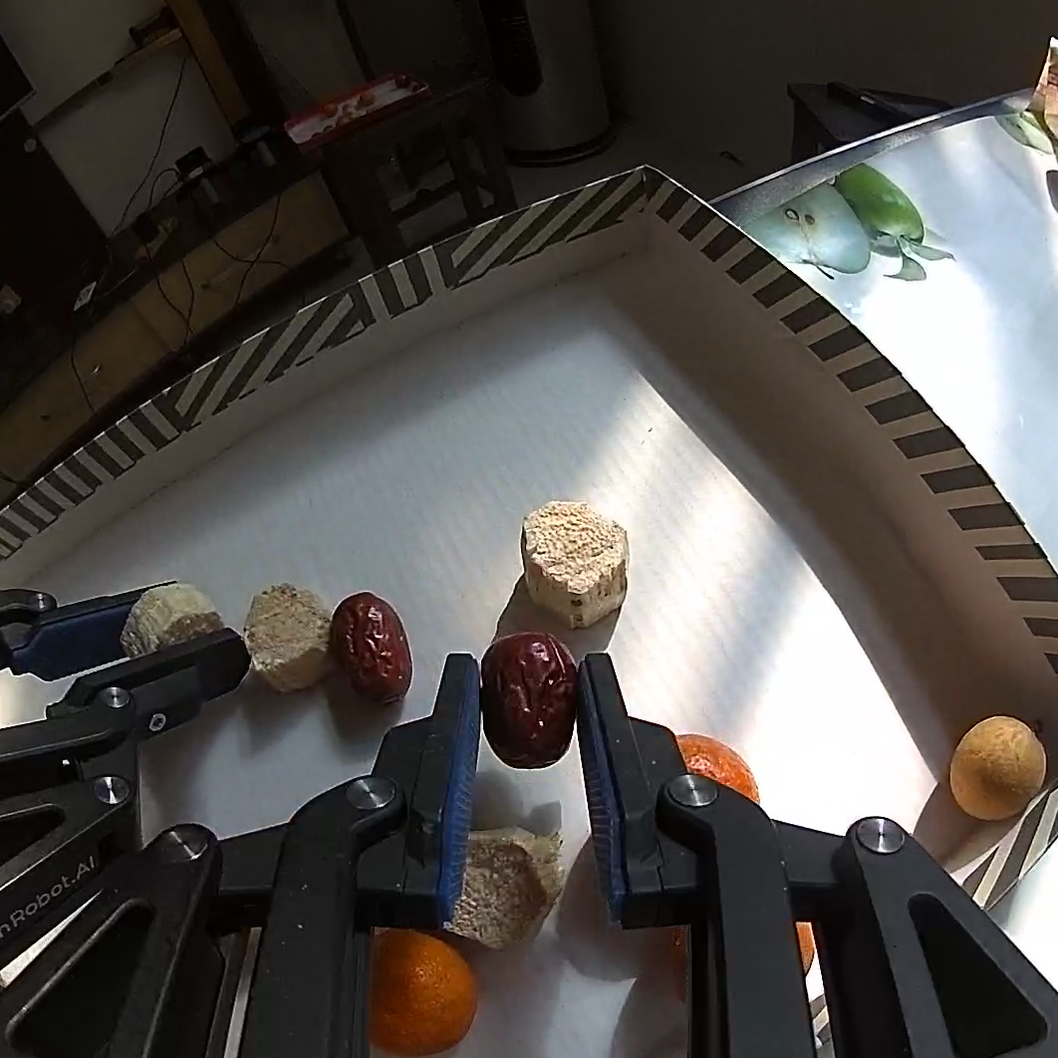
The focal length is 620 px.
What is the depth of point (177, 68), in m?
1.150
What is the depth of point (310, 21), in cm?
117.8
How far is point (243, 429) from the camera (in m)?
0.196
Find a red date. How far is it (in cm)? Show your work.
Pixel: (530, 672)
Edges: (529, 633), (529, 767)
Apparent span = 767 - 633 = 134 px
Physical span ≈ 2.7 cm
Depth = focal length * physical span / apparent span = 620 * 2.7 / 134 = 12.5 cm
